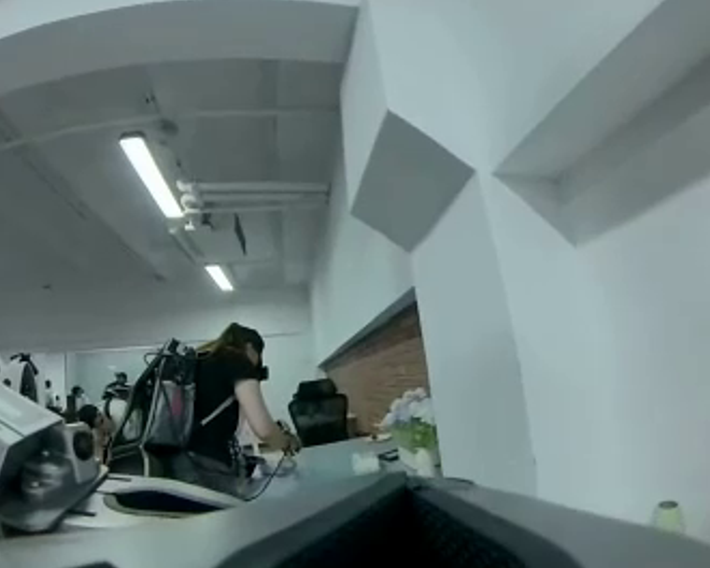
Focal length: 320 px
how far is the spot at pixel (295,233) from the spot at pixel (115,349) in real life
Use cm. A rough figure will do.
roughly 327 cm
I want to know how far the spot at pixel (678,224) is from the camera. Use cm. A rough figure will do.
roughly 32 cm
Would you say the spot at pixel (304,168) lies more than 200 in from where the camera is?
no
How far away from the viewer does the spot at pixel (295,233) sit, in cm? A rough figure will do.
roughly 374 cm
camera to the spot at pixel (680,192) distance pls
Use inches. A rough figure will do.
roughly 12 in
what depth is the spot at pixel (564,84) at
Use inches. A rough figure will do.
roughly 14 in
